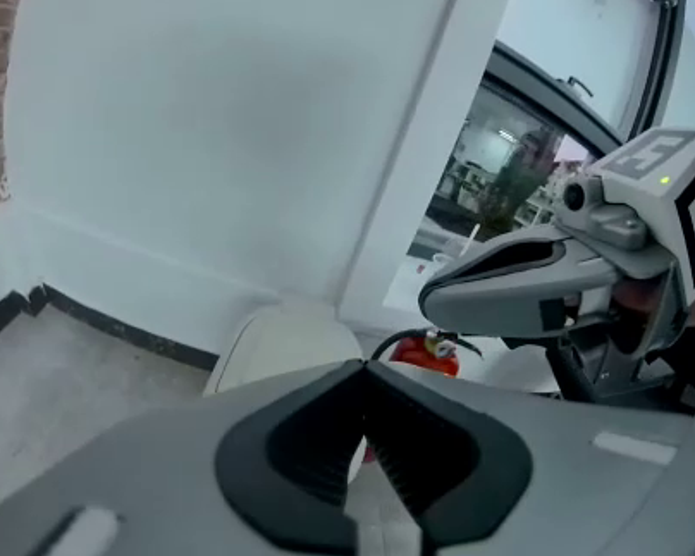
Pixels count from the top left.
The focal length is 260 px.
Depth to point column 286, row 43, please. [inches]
12.5 in

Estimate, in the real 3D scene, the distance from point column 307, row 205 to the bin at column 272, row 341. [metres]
0.256 m

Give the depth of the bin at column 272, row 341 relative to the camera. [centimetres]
42.6 cm

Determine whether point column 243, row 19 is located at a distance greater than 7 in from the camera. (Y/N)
Y

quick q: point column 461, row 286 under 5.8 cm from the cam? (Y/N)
N

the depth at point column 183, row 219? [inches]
19.6 in

